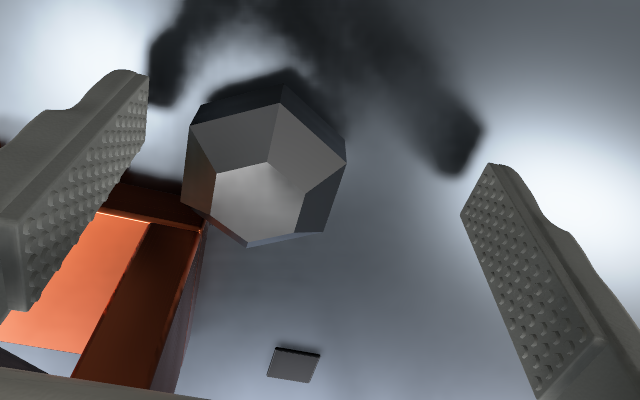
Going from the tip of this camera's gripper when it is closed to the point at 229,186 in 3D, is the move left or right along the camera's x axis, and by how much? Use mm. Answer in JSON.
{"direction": "left", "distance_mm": 26}

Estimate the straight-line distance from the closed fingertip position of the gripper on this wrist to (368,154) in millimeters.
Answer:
23

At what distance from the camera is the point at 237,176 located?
0.13m

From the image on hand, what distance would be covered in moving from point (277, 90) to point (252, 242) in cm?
4.8

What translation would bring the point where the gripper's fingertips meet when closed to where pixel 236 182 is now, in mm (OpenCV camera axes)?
(-24, 10, -12)

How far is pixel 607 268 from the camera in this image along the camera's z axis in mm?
190

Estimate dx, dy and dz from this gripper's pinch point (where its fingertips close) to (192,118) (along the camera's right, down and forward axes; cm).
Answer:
(-4.2, -1.2, 0.8)

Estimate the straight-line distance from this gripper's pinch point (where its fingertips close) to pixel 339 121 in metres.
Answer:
0.01

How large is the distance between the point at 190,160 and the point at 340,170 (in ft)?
0.15

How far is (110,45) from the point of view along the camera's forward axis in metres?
0.14

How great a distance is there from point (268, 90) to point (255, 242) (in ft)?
0.16

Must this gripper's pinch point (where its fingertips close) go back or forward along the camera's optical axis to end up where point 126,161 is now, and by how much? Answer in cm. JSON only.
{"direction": "back", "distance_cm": 1.8}

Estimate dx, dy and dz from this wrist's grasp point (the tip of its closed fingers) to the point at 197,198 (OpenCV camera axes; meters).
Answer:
(-0.037, 0.015, -0.002)

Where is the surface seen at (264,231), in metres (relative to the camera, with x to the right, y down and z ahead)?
(-0.017, 0.010, 0.144)

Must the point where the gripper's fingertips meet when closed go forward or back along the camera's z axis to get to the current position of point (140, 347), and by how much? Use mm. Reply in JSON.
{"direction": "back", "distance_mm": 30}

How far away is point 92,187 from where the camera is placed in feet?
0.34

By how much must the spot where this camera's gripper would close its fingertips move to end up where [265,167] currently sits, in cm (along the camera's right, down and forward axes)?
(-1.5, 0.6, -1.4)

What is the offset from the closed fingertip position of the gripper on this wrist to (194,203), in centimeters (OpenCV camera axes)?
(-3.9, 1.6, 0.0)

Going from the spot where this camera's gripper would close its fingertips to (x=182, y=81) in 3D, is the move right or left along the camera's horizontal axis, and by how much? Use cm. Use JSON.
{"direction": "left", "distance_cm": 4.3}

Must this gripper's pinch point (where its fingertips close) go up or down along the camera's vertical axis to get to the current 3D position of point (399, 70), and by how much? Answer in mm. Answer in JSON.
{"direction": "up", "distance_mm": 25}
